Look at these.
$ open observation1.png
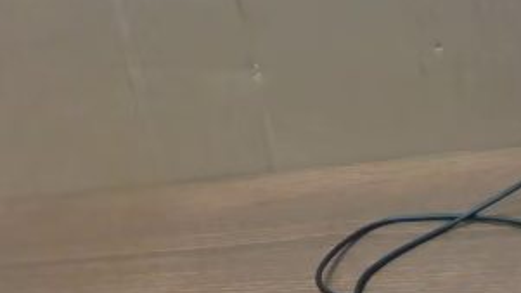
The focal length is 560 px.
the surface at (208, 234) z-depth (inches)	21.3
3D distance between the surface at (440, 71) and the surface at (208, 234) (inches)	11.2
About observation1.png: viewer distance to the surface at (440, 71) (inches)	22.5
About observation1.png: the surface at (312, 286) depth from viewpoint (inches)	16.7
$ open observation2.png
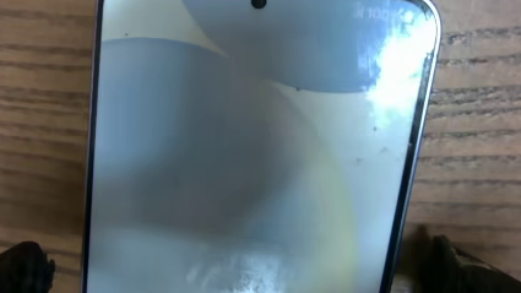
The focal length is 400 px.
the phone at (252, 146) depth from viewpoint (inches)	3.6
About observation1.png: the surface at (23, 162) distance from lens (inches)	28.8
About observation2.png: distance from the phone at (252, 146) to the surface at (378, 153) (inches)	1.1
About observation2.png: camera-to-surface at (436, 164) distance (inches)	3.9
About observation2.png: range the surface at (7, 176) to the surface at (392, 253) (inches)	4.2
